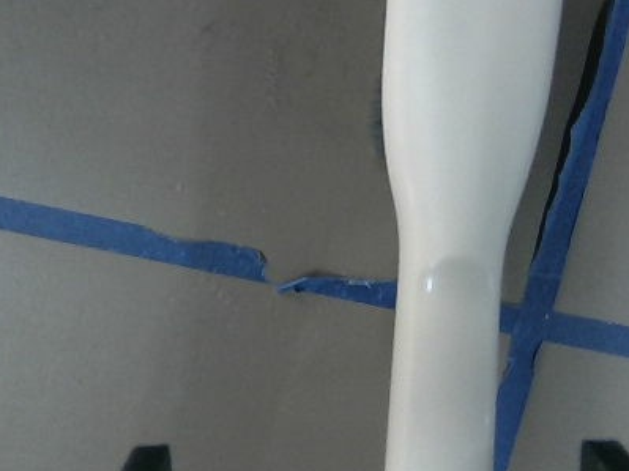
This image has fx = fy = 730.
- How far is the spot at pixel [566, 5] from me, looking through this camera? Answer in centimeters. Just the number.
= 20.5
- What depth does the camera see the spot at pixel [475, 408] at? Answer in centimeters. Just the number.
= 16.1
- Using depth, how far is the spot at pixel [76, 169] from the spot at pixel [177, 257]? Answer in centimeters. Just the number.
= 3.9
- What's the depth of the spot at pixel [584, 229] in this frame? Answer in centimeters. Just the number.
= 22.0
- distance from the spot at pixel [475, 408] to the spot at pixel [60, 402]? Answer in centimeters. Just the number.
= 13.5
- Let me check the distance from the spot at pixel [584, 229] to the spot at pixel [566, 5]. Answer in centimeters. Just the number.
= 6.6
